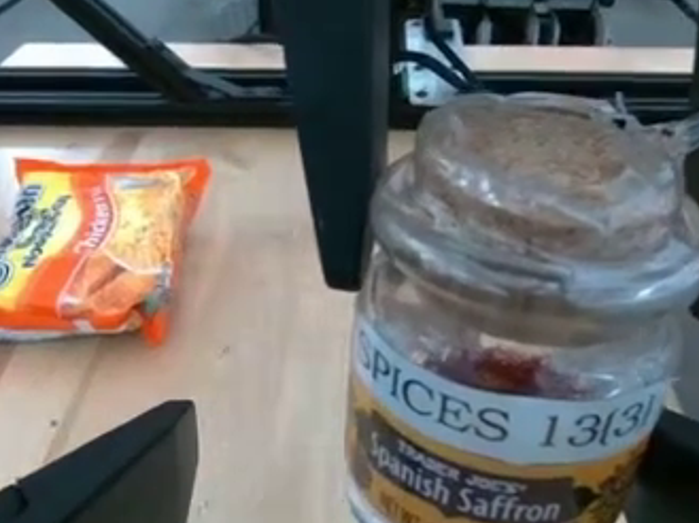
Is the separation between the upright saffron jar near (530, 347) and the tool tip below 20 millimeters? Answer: no
